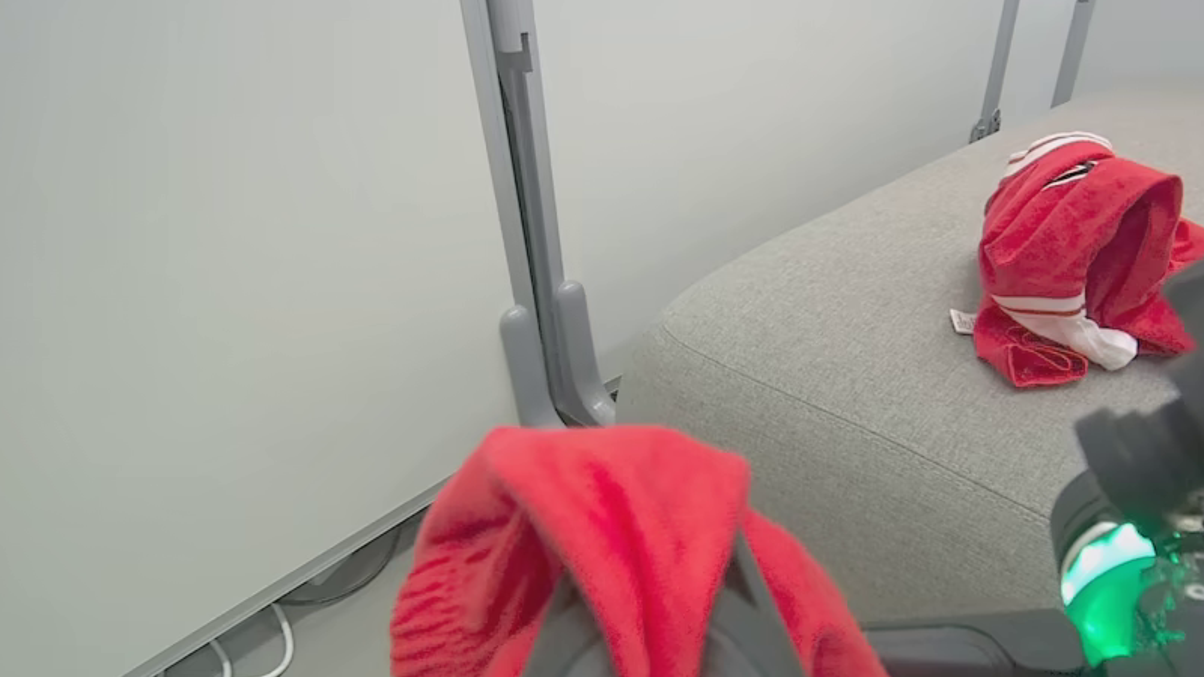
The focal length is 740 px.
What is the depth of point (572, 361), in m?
0.905
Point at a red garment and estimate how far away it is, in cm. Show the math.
Location: (1090, 236)
Endpoints: (1056, 382), (1125, 159)
Apparent span = sqrt((1125 - 1056)**2 + (382 - 159)**2) = 233 px
Real span ~ 12.6 cm
Distance from the camera = focal length * real span / apparent span = 740 * 12.6 / 233 = 40.0 cm
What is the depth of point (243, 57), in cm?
52.8
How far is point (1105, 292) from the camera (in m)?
0.431
